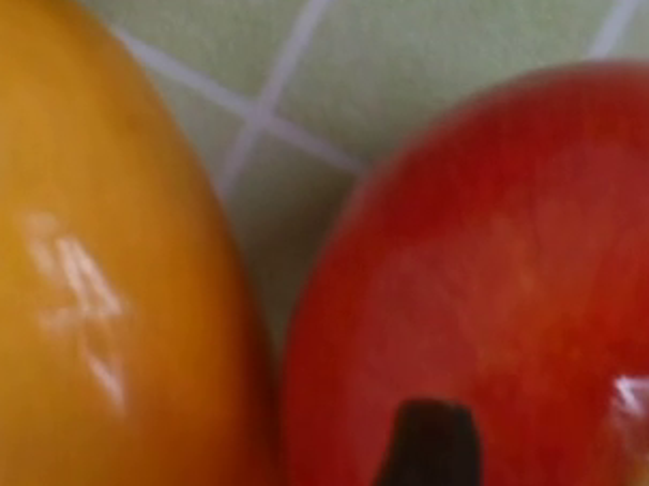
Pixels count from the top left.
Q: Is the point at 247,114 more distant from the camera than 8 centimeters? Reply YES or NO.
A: YES
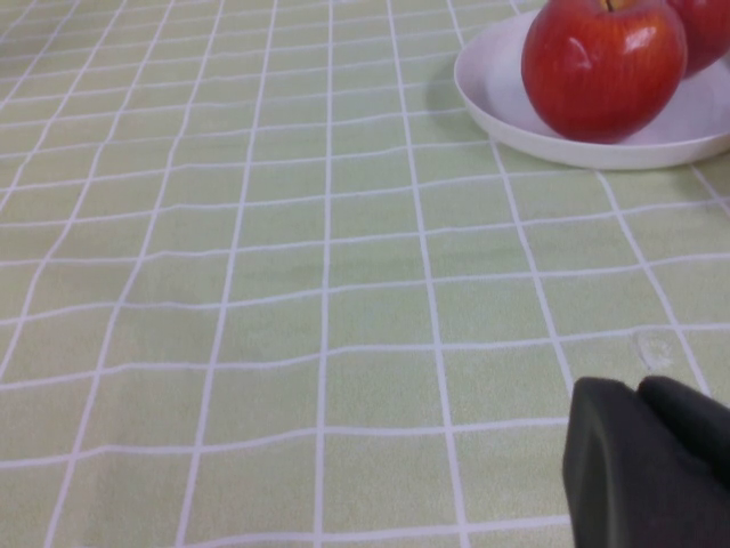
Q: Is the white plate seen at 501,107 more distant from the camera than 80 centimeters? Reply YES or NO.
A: NO
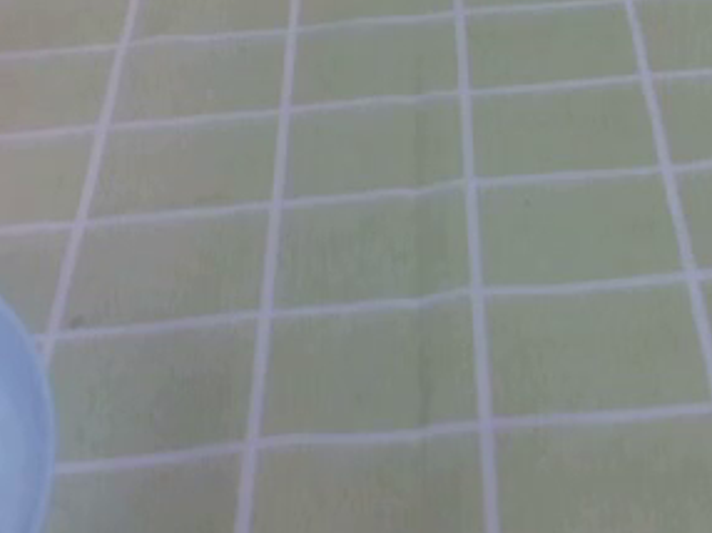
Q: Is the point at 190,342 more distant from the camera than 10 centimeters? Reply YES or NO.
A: YES
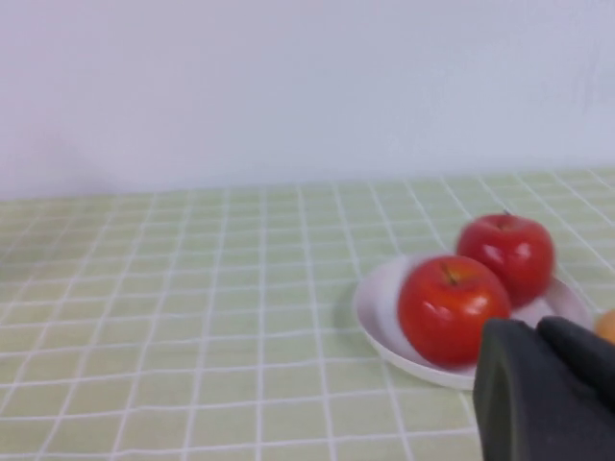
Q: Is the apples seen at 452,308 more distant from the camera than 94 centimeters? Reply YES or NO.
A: NO
